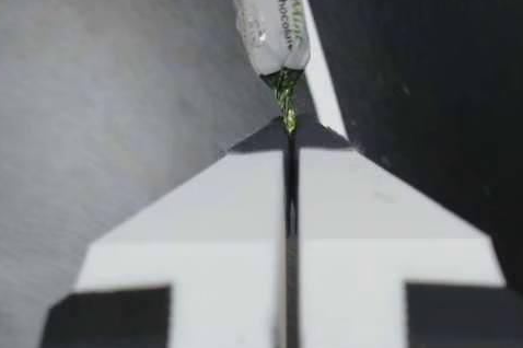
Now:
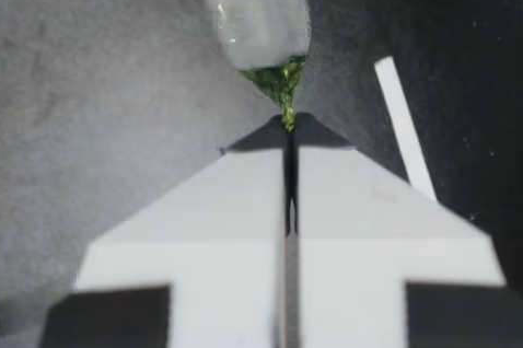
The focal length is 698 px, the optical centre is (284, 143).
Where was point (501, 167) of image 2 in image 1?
[418, 107]
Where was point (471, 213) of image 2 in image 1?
[384, 156]
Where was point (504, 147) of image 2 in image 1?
[422, 85]
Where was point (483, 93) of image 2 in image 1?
[400, 26]
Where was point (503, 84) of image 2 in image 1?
[423, 17]
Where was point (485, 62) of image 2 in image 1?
out of view
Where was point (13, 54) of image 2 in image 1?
out of view
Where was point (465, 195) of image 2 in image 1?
[379, 136]
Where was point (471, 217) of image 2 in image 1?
[384, 159]
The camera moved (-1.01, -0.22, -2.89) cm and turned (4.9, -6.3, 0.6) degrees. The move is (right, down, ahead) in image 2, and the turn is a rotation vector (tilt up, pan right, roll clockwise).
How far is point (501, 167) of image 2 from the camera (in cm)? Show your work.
Match in image 1: (418, 107)
Lens distortion: small
Corrected for the turn = (418, 107) rotated by (-4.9, 6.3, -0.6) degrees = (499, 165)
Disparity in x = 499 - 501 = -2 px, too small to triangulate
Depth ≈ 31.6 cm
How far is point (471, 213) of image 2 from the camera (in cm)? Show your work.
Match in image 1: (384, 156)
Lens distortion: small
Corrected for the turn = (384, 156) rotated by (-4.9, 6.3, -0.6) degrees = (465, 215)
Disparity in x = 465 - 471 = -6 px, too small to triangulate
Depth ≈ 31.9 cm
